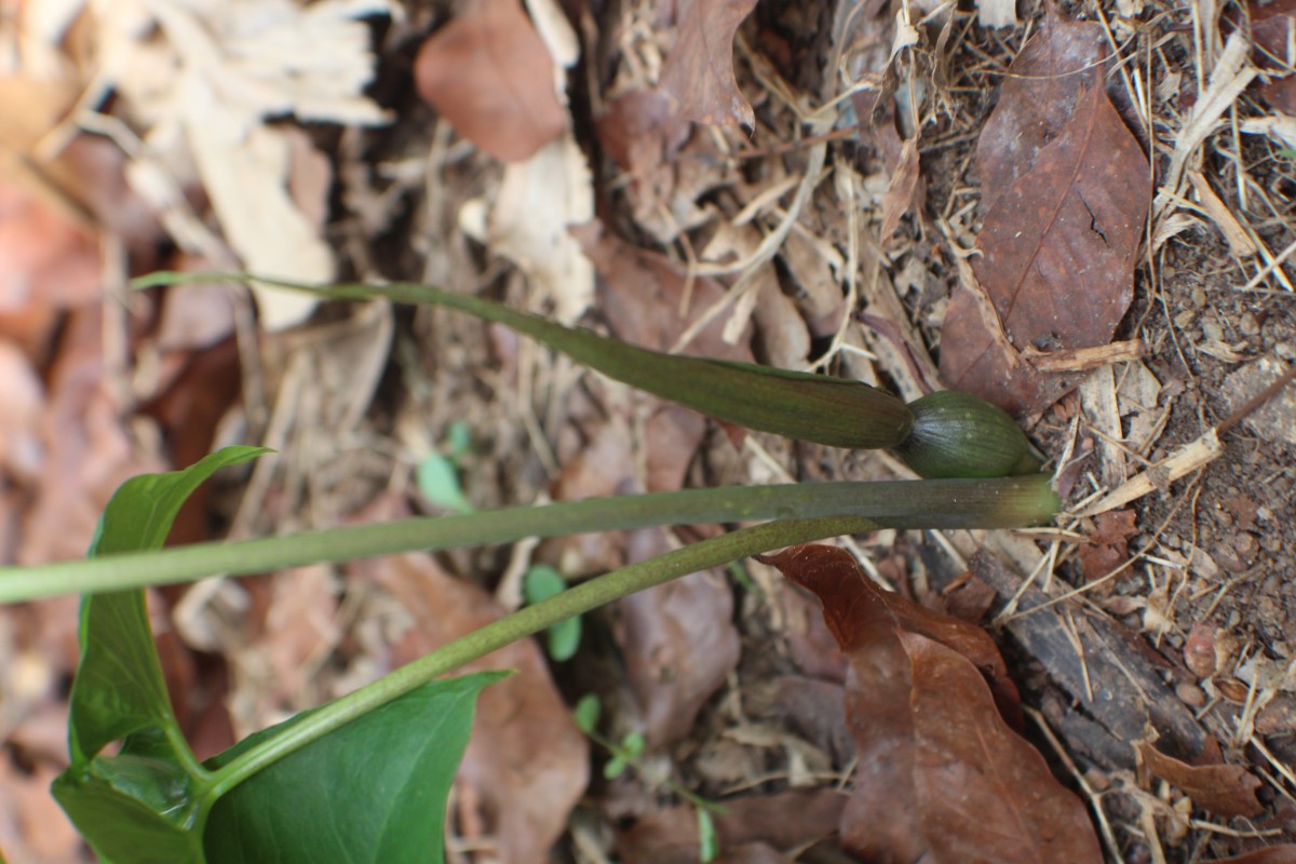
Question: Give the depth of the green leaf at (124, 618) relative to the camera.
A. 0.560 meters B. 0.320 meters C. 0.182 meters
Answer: C

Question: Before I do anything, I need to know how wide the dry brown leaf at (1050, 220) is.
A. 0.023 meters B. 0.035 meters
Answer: A

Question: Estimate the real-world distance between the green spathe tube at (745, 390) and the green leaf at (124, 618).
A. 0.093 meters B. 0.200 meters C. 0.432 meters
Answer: A

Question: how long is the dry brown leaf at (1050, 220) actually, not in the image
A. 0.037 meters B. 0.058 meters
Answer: B

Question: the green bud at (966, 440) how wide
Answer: 0.012 meters.

